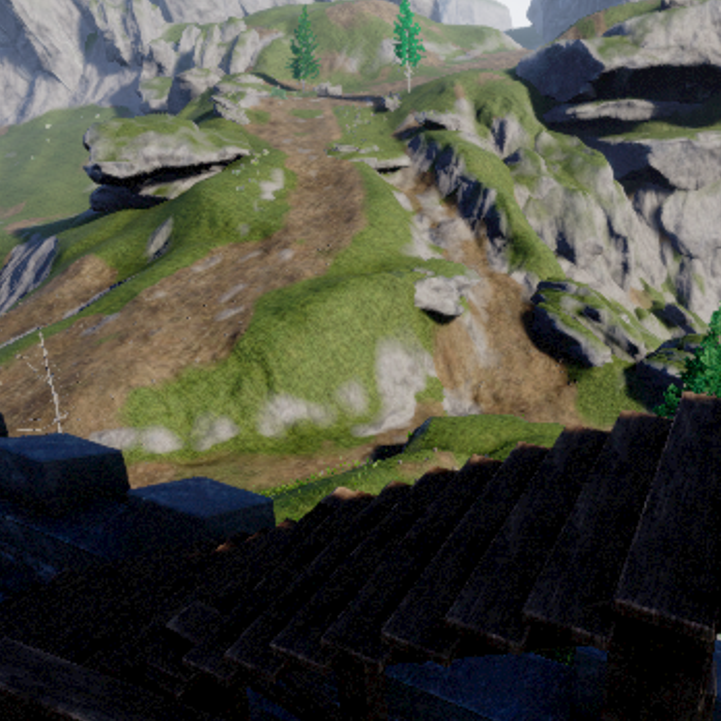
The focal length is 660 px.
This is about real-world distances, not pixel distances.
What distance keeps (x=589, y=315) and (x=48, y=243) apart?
48.6 meters

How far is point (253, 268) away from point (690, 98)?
2142 inches

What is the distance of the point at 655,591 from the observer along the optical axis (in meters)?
2.28

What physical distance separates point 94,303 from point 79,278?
297 inches

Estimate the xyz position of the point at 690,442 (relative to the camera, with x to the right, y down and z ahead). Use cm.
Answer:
(166, 41, 314)

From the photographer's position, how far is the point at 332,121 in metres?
70.9

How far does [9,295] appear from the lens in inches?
2483

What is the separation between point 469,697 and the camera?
697 centimetres

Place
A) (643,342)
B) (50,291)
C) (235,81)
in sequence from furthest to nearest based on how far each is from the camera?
(235,81), (50,291), (643,342)

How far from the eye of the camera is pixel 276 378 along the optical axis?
38.0 m

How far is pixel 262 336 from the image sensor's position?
38.9 metres

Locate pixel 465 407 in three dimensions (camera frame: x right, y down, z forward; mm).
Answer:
(6839, 2852, 41782)

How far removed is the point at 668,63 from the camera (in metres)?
63.8

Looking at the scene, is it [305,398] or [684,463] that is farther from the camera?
[305,398]

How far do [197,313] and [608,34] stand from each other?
58379 millimetres

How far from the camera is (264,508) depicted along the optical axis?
953cm

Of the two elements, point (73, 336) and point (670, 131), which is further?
point (670, 131)

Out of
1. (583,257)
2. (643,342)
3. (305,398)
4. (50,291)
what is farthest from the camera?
(583,257)

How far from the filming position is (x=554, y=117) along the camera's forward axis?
229 ft

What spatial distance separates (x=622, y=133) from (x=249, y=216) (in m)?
44.3

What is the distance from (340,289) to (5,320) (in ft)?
85.5

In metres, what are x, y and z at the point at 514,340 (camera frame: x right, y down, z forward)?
(10.90, -1.48, 45.02)

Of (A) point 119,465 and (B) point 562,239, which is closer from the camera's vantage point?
(A) point 119,465
